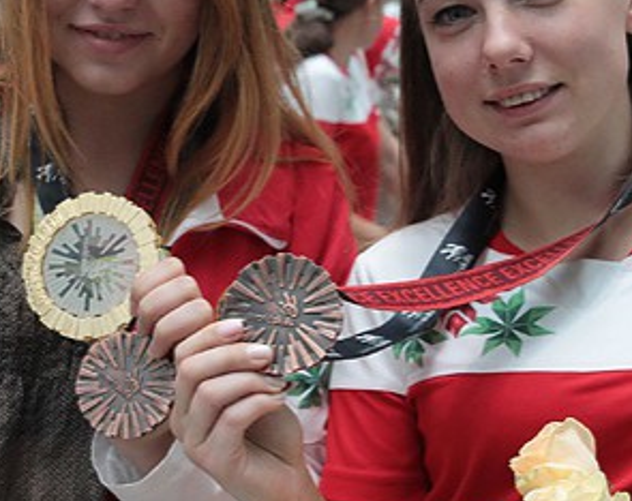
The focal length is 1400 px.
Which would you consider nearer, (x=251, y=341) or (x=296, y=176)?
(x=251, y=341)

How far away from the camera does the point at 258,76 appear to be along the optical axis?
56.8 inches

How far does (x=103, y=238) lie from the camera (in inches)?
49.3

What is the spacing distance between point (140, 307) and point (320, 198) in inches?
13.7

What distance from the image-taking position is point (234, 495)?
1219mm

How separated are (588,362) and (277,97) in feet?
1.42

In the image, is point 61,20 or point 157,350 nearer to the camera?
point 157,350

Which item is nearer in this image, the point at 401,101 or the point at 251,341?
the point at 251,341

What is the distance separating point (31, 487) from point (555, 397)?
0.50 metres

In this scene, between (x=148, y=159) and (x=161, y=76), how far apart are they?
0.29ft

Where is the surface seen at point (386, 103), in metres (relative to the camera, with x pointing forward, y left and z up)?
(5.28, -0.27, 0.55)

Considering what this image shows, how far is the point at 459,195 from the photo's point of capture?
4.90 feet

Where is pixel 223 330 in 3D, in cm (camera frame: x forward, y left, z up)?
(114, 8, -7)

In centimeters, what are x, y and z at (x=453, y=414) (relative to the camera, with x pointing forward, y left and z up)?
(131, -13, -15)

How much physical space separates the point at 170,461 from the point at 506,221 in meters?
0.46

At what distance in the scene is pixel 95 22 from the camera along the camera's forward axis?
4.43 feet

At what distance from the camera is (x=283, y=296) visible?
3.80 ft

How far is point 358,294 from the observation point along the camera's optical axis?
1.26 metres

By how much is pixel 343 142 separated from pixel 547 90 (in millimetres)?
2796

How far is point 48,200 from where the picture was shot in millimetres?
1363

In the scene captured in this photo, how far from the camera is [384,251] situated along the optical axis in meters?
1.46
